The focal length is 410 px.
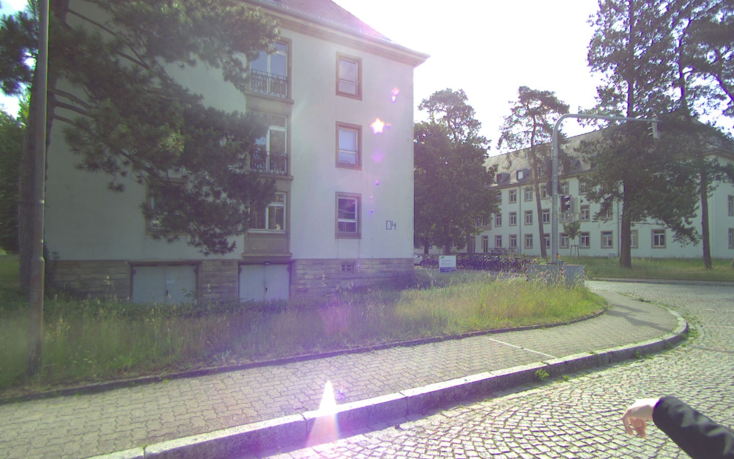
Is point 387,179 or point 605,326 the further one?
point 387,179

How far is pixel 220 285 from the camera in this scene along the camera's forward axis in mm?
17520

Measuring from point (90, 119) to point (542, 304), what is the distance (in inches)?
379

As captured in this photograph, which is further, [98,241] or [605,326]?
[98,241]

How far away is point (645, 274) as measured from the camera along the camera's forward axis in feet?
76.6

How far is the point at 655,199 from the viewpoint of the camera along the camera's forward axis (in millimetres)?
22698

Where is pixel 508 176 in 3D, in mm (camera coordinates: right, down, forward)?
(23312, -8364, 67791)

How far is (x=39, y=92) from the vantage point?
433 centimetres

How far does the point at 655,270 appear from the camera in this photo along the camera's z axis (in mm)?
23795

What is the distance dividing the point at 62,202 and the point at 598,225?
188 feet

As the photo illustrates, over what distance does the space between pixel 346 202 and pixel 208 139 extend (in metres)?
15.6

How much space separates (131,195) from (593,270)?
25322 millimetres

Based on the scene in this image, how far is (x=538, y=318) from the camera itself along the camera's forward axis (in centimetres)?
800

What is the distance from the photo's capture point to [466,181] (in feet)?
122

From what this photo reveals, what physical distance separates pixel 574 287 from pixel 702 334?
4298mm

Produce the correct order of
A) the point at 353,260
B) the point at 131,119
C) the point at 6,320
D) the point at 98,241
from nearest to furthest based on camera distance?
1. the point at 6,320
2. the point at 131,119
3. the point at 98,241
4. the point at 353,260

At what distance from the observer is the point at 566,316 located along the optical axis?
27.9 feet

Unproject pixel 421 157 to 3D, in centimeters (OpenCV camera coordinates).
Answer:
(476, -611, 3607)

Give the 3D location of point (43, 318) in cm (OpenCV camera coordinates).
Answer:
(-573, 151, 715)

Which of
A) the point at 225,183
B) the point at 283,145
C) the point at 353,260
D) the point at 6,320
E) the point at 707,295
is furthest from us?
the point at 353,260

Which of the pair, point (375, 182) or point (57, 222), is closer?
point (57, 222)

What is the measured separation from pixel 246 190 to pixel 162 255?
21.3 feet

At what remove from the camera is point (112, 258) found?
50.8ft
